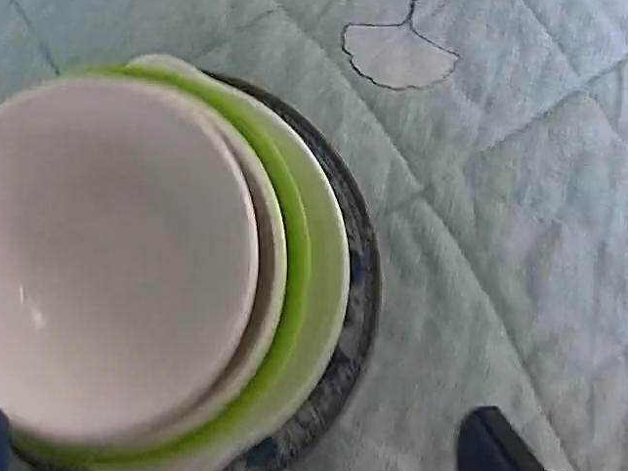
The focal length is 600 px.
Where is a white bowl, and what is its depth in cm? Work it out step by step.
Position in the image: (86, 255)
Edge pixels: (88, 78), (88, 445)
Size in pixels = 445 - 78 = 367 px
True size ≈ 9.2 cm
Distance from the camera = focal length · true size / size in pixels = 600 · 9.2 / 367 = 15.0 cm
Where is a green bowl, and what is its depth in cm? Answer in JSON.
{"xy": [298, 234], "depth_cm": 14.8}
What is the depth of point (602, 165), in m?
0.217
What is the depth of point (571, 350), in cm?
20.4
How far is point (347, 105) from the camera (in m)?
0.232
